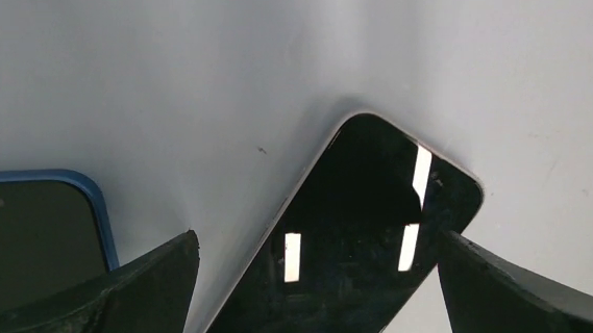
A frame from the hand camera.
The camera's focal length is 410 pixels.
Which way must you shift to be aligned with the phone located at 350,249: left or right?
That's right.
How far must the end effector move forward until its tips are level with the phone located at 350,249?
5 mm more.
